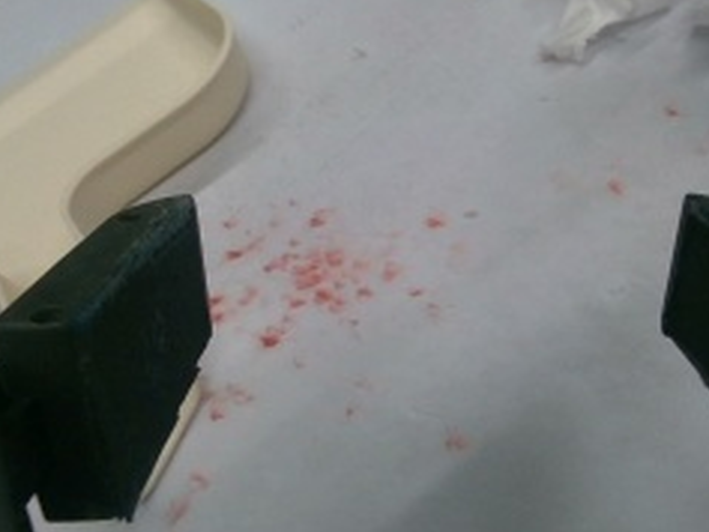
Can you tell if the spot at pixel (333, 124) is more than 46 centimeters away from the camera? No.
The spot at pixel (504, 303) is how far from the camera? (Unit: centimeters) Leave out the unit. 14.8
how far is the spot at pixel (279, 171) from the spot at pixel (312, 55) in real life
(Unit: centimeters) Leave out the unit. 5.2
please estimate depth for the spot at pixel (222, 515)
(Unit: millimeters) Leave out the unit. 139
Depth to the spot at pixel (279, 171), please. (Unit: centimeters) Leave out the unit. 19.3
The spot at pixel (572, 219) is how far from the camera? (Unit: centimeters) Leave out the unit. 15.5
